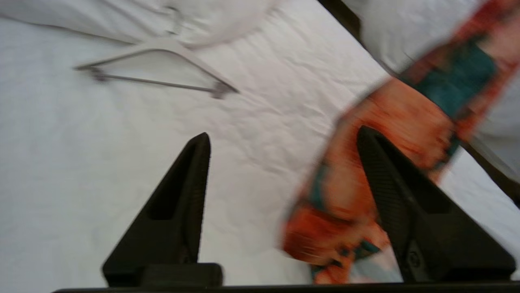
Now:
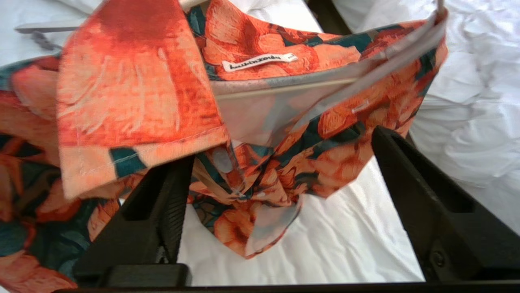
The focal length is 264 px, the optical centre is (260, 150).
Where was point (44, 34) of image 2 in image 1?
[97, 66]
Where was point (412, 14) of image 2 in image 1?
out of view
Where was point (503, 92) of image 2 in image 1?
out of view
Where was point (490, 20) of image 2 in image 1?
out of view
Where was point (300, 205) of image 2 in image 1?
hidden
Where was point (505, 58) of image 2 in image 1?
out of view
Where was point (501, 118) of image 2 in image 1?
out of view
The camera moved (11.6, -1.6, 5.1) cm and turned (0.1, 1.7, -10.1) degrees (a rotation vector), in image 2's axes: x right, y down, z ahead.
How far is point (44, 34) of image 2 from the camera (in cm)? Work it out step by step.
Match in image 1: (97, 66)
Lens distortion: small
Corrected for the turn = (97, 66) rotated by (-0.1, -1.7, 10.1) degrees = (104, 37)
Shift in x = 104 - 44 = 60 px
Pixels from centre = 104 - 260 = -156 px
Depth = (focal length × move right - pixels from centre × move ahead) / shift = (264 × 11.6 - (-156) × 5.1) / 60 = (3062.4 - (-795.6)) / 60 = 3858 / 60 = 64.3 cm
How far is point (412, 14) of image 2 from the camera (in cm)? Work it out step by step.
Match in image 1: out of view, so can't triangulate
Depth ≈ 107.8 cm
